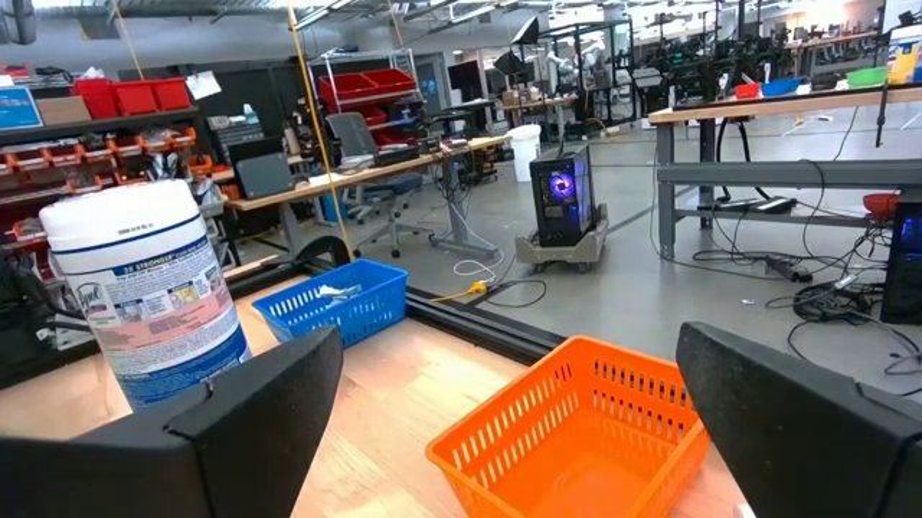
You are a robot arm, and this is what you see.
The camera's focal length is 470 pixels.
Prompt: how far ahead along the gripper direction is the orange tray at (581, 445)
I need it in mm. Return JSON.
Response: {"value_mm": 160}

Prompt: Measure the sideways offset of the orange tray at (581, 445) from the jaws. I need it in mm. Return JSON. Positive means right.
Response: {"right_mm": 70}

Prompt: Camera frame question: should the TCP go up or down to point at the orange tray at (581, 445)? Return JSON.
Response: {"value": "down"}

